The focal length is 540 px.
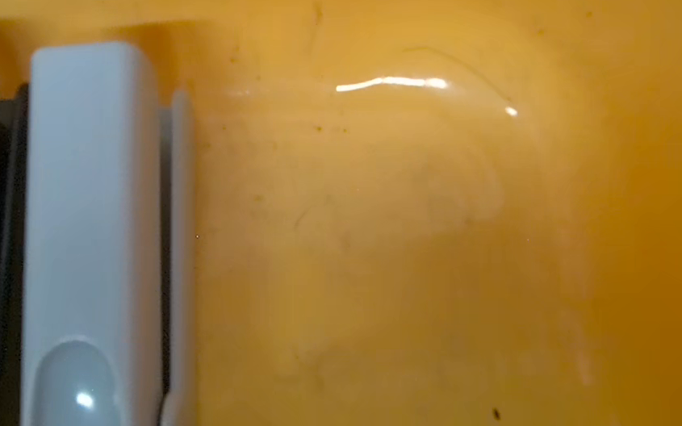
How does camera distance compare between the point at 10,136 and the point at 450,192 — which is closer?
the point at 10,136

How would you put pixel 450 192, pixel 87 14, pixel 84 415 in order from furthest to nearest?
pixel 450 192
pixel 87 14
pixel 84 415

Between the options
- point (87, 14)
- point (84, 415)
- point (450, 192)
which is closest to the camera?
point (84, 415)

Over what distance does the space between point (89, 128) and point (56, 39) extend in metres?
0.04

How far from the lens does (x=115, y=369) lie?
8.7cm

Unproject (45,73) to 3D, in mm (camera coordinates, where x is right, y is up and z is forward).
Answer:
(-55, 24, 92)

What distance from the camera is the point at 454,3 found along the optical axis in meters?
0.11

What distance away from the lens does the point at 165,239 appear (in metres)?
0.10

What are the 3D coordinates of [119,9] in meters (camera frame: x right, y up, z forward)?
(-0.047, 0.040, 0.107)

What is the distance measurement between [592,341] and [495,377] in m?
0.02

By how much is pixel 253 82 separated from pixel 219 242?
0.04m

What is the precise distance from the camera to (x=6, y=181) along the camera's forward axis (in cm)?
10.2

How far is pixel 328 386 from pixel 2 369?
2.67 inches

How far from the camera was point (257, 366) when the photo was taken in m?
0.12

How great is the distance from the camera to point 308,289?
124mm

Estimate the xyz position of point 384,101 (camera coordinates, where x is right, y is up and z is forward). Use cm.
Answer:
(0.9, 2.5, 12.9)

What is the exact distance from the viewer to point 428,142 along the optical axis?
0.13 m

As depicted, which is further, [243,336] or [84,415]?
[243,336]

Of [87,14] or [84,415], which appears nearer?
[84,415]

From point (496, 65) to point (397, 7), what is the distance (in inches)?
1.03

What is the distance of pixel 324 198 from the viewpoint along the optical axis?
0.414 feet

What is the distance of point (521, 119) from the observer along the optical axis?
0.422 ft

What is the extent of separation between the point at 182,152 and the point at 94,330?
4.0 centimetres
